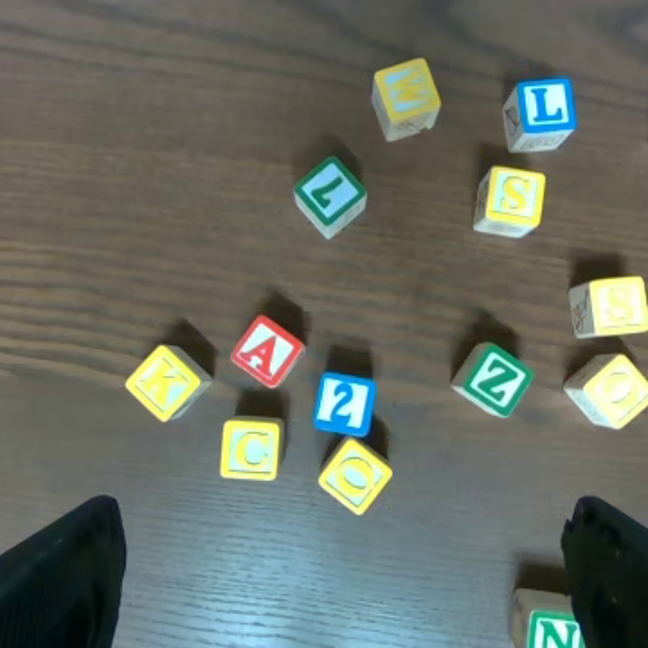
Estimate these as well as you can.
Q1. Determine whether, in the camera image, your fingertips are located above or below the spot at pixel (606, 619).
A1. Above.

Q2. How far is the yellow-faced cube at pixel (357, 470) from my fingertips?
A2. Approximately 21.7 cm.

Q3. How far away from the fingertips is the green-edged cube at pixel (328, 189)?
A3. Approximately 24.8 cm.

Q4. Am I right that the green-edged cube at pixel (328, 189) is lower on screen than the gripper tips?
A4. No.

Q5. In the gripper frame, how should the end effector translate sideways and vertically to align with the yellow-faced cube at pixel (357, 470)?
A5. Right: 1.0 cm; down: 13.2 cm.

